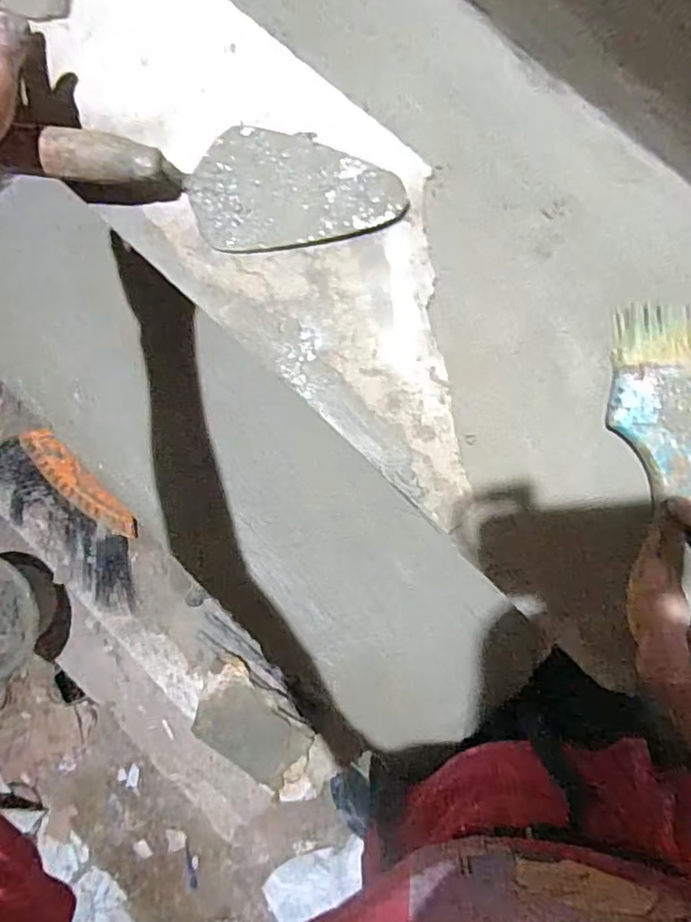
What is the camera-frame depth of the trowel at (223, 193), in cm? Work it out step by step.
Opposite edges: (45, 174), (397, 176)
Actual size across the view ≈ 24.2 cm
Size in pixels = √((397 - 45)² + (176 - 174)²) = 352 px
Focal length ≈ 580 px
Distance from the camera = focal length × actual size / size in pixels = 580 × 24.2 / 352 = 39.9 cm
